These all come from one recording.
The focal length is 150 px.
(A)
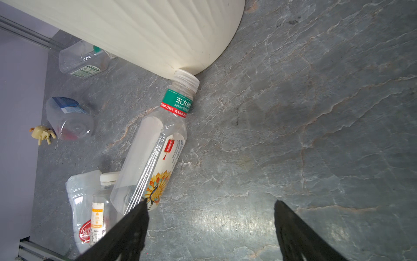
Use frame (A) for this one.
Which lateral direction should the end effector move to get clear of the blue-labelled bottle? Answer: right
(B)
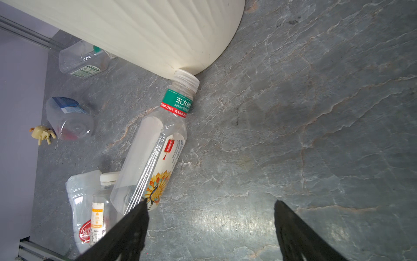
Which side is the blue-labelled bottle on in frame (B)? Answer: left
